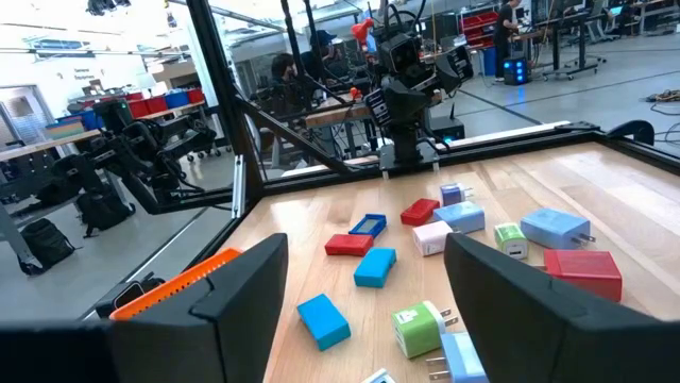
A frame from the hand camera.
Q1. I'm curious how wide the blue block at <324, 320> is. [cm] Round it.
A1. About 4 centimeters across.

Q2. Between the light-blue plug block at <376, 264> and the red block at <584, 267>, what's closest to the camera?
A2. The red block is in front.

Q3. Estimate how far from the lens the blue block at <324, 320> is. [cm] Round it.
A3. That's 35 centimeters.

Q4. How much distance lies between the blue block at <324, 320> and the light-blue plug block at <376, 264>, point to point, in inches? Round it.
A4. That's roughly 4 inches.

